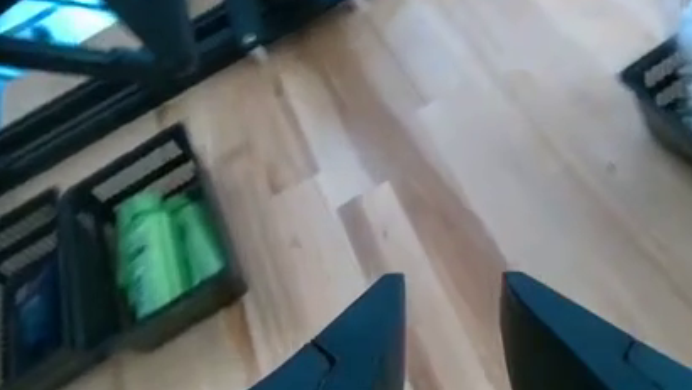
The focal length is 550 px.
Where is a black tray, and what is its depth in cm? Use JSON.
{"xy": [159, 166], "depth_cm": 44.2}
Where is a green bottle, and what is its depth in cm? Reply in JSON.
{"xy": [149, 250], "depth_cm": 37.9}
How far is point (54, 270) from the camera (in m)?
0.439
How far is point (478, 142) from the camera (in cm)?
40.0
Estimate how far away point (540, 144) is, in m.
0.384
